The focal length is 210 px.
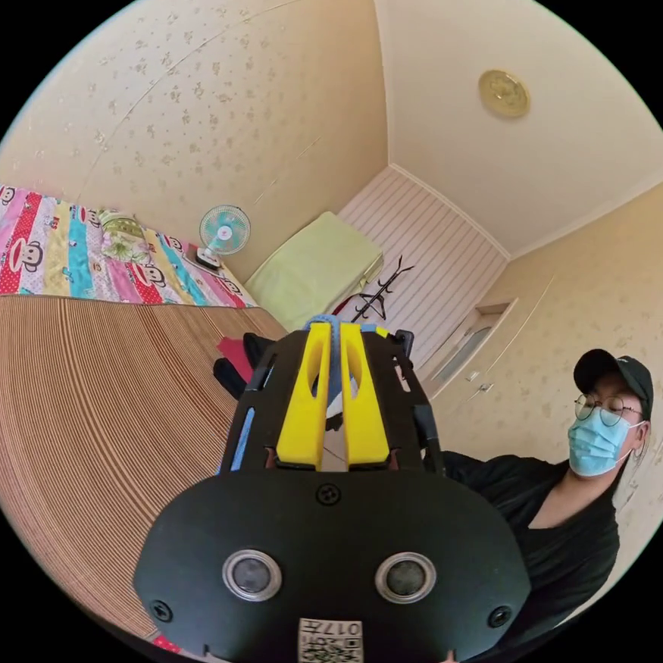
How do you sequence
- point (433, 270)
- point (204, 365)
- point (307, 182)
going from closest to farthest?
point (204, 365) < point (307, 182) < point (433, 270)

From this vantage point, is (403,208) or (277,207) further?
(403,208)

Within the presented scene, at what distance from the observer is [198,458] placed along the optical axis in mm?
432

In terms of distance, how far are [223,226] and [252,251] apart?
2.858 ft

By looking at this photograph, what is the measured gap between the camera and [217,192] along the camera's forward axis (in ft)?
4.282

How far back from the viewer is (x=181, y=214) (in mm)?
1198

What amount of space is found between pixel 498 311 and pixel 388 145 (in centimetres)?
265.7

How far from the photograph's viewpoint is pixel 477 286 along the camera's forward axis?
2.580 m

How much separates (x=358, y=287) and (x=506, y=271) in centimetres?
207.4

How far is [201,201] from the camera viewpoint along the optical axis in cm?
125.0

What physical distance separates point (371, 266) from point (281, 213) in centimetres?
120.5

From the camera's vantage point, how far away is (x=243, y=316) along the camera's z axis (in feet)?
4.162

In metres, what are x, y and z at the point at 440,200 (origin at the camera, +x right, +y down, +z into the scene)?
(1.624, -1.964, 2.604)

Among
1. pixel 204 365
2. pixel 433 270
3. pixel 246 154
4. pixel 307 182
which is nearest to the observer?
pixel 204 365

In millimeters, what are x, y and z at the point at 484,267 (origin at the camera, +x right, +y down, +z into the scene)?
(2206, -916, 2541)

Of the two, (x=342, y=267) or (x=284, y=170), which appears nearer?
(x=284, y=170)

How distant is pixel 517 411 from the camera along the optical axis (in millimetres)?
825

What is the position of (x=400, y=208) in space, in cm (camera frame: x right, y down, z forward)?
(98.9, -177.6, 270.9)

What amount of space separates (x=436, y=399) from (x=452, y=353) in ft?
3.419

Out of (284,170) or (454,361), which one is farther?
(454,361)

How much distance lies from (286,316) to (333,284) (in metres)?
0.650

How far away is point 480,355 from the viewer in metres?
1.616

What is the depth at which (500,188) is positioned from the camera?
160.6 cm
